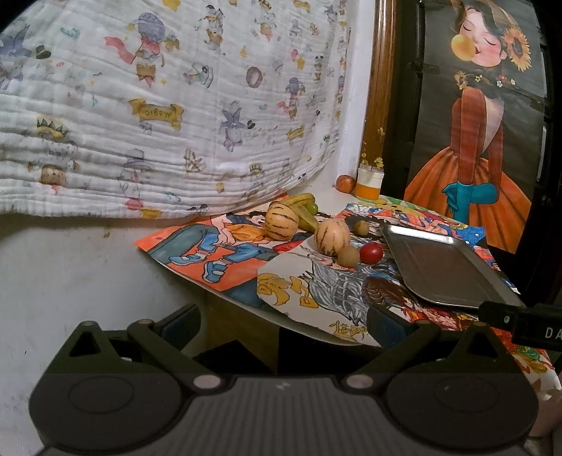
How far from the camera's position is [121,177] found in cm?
23.4

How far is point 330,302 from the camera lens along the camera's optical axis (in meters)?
0.230

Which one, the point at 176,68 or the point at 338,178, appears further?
the point at 338,178

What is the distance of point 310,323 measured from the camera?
0.656ft

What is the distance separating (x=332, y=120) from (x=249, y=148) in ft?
1.175

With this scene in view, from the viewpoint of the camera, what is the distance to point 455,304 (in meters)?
0.255

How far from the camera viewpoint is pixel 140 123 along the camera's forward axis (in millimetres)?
225

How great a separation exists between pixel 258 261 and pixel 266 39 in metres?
0.342

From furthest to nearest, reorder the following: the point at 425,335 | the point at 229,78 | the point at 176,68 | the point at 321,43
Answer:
the point at 321,43
the point at 229,78
the point at 176,68
the point at 425,335

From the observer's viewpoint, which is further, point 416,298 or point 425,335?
point 416,298

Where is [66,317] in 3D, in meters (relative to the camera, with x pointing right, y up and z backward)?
(-0.249, -0.085, -0.213)

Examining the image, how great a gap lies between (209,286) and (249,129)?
254 mm

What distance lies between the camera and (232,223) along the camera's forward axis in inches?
15.82

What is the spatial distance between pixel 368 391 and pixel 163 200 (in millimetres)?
305

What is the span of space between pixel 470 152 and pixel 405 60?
1.541 ft

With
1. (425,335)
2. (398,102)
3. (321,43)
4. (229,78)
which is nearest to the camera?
(425,335)

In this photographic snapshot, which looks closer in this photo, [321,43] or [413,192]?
[321,43]

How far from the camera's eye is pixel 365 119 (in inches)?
31.11

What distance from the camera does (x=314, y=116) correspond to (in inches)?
20.94

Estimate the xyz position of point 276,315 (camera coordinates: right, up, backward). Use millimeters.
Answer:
(-6, -61, -214)

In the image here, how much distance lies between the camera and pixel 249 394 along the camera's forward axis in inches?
2.13

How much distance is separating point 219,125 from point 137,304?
0.872 feet

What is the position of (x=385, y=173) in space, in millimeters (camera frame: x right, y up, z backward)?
(433, 299, -1018)
